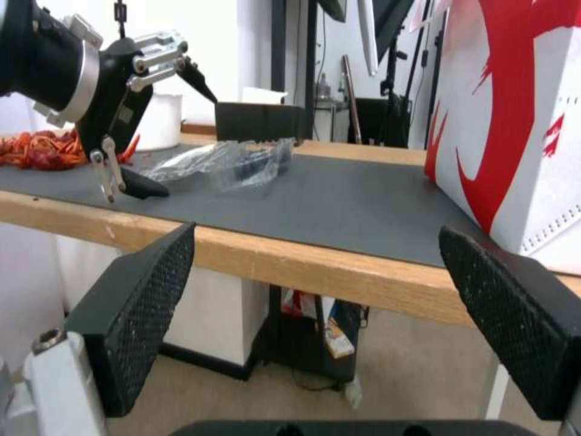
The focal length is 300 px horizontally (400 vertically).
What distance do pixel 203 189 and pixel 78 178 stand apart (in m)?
0.19

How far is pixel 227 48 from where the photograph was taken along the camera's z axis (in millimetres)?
892

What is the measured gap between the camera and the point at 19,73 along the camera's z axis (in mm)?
224

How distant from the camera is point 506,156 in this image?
0.785 feet

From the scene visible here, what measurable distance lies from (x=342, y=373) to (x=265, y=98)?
0.83 m

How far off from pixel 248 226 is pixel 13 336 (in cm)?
144.6

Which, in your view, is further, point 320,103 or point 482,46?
point 320,103

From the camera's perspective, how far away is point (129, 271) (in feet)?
0.29

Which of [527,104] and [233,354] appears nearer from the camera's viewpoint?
[527,104]

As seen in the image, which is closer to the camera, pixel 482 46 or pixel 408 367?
pixel 482 46

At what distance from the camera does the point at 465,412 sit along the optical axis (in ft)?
3.62

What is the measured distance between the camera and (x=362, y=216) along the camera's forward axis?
0.31 metres

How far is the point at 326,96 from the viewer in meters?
2.02

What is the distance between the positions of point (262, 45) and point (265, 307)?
2.735 ft

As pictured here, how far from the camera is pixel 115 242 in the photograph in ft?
0.95

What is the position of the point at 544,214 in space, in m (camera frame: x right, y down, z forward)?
(0.182, -0.003, 0.209)

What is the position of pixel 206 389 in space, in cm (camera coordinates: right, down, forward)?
(-33.7, 49.9, 115.2)

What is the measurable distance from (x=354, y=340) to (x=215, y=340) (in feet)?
1.97

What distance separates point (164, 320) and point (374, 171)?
477mm

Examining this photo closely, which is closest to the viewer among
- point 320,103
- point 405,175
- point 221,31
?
point 405,175

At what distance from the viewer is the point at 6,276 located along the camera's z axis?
1.13 m

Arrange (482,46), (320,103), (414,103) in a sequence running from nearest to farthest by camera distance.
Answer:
(482,46), (320,103), (414,103)

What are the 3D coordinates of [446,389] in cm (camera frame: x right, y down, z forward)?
(63.2, 51.6, 118.8)
